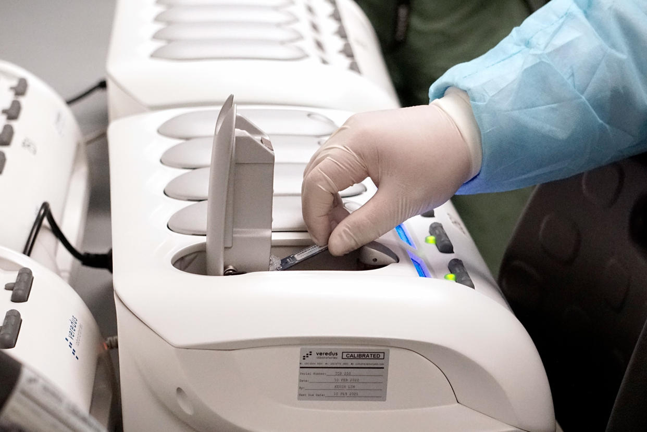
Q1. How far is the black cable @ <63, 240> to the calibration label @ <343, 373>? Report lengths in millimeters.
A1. Approximately 331 mm.

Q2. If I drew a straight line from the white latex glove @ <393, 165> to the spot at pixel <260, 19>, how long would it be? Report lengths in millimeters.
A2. Approximately 459 mm.

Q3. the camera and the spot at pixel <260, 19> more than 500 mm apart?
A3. Yes.

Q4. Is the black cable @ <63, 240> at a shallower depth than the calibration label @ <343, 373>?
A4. No.

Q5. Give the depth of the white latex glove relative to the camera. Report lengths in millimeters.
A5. Approximately 765 mm.

